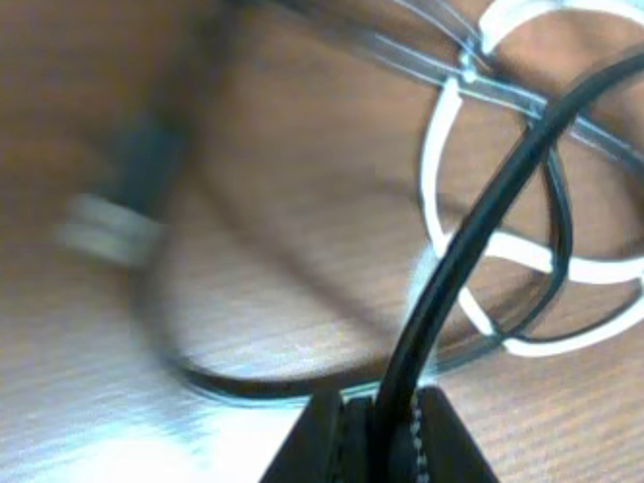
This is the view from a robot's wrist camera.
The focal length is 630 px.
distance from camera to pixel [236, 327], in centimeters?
15
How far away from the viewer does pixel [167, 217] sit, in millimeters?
150
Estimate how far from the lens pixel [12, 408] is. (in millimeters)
144
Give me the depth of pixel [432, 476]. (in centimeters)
7
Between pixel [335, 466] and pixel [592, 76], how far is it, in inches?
6
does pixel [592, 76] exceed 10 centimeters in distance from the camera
yes
